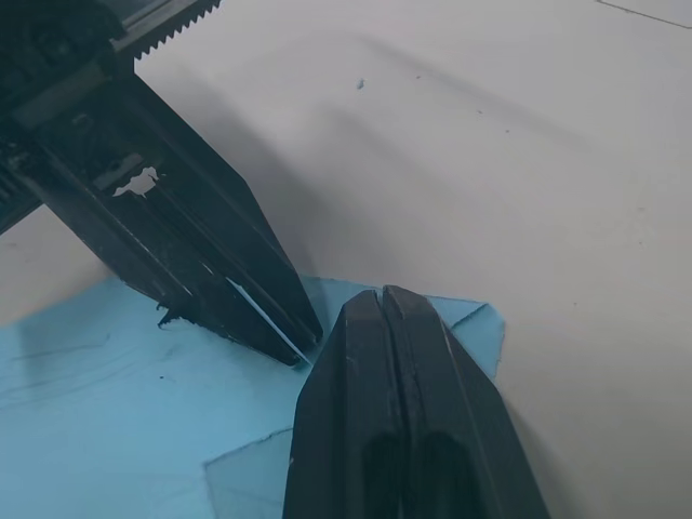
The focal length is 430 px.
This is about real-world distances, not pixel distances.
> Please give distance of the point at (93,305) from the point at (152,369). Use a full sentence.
Going straight from the point at (93,305) to the point at (152,369) covers 29 mm.
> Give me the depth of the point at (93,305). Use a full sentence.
The point at (93,305) appears at a camera distance of 115 mm.
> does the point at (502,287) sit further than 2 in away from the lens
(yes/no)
Yes.
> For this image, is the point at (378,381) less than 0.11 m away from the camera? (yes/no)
Yes.
